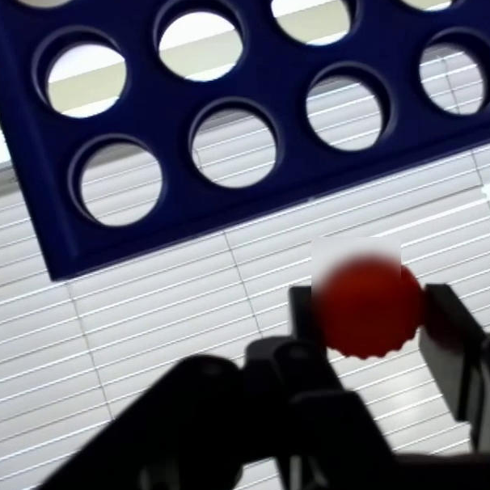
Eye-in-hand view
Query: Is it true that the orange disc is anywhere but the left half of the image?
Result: Yes
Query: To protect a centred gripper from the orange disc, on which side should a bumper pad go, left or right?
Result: Right
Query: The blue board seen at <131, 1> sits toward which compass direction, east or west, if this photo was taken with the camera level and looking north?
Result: West
